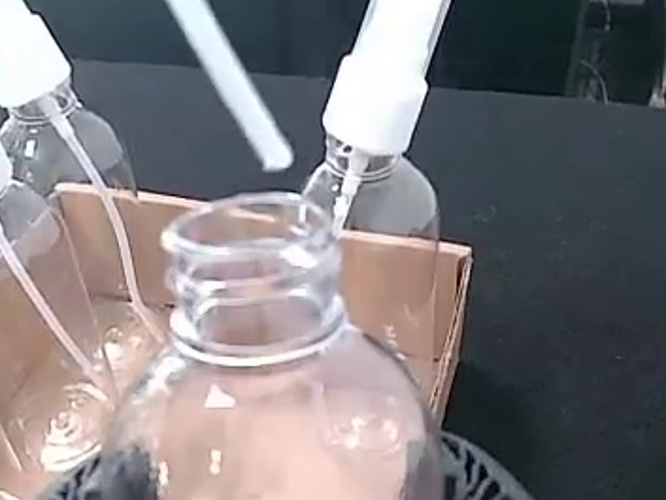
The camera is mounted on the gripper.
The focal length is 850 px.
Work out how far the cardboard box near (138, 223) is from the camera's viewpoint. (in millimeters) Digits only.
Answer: 298
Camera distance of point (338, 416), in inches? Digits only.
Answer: 4.2
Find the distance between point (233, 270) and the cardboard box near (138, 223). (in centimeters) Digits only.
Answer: 20.6
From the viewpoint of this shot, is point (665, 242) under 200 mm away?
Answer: no
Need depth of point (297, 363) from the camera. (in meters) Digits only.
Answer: 0.106
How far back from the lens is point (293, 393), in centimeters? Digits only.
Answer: 10.6
